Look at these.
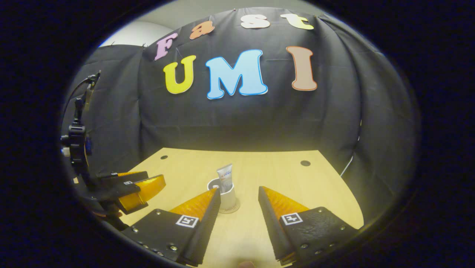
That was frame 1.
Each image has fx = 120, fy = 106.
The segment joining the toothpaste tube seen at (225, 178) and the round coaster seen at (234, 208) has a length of 0.134m.
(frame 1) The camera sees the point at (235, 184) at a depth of 0.412m.
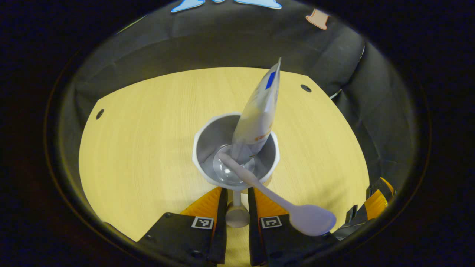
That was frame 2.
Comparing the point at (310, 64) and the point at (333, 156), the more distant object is the point at (310, 64).
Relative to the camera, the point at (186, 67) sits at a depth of 0.393m.
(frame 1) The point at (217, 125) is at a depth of 0.713m.
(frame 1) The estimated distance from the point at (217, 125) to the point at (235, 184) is 0.428m.
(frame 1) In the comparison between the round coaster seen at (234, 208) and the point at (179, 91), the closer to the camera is the round coaster seen at (234, 208).
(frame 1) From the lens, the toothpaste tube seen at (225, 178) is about 0.276m away.
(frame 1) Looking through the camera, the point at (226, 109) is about 0.661m away.
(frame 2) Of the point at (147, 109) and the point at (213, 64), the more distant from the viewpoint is the point at (213, 64).
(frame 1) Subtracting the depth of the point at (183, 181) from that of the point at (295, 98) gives 0.113m.
